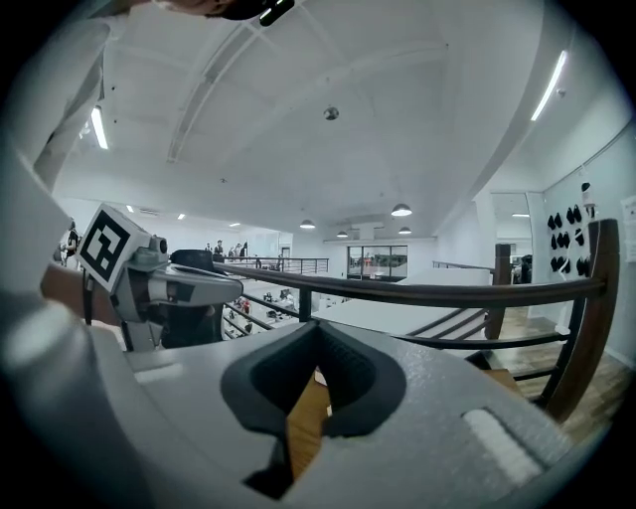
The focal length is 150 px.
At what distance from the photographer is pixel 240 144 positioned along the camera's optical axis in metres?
2.551

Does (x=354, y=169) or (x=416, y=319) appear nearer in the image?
(x=416, y=319)

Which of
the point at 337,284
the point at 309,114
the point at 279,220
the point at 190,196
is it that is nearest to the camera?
the point at 337,284

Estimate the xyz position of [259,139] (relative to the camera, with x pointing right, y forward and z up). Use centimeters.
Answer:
(-117.4, 249.7, 222.1)

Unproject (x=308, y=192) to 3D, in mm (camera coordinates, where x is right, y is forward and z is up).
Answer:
(-294, 4285, 1725)

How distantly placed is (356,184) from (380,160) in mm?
989

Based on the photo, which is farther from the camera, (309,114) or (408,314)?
(309,114)

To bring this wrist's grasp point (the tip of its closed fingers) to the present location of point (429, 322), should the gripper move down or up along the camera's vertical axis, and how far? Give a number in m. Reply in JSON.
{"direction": "down", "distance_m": 0.845}

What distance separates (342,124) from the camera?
2.181 meters

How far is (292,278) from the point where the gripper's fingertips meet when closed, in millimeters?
729

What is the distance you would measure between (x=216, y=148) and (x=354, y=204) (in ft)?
13.641

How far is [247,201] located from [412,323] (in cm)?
501.9

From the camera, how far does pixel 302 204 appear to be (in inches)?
194.16

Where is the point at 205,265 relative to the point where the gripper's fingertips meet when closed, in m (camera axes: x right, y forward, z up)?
(-0.746, 0.751, -0.051)

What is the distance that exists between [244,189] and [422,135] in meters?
4.429

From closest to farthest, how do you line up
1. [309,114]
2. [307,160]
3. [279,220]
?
[309,114]
[307,160]
[279,220]

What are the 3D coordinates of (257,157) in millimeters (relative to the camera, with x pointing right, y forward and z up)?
(-1372, 2951, 2105)

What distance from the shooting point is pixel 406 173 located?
311.4 cm

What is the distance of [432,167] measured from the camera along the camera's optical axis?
8.894 ft

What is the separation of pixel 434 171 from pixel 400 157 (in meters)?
1.006

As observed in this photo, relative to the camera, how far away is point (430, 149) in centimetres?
229.2

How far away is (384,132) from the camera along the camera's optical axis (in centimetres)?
222.0

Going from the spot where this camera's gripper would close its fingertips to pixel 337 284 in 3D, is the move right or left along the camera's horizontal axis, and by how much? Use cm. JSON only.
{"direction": "right", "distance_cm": 9.2}

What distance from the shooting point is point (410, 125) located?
194.3 cm

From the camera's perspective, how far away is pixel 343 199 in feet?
14.923

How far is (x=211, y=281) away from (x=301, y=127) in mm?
3123

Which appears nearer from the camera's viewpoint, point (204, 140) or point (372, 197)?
point (204, 140)
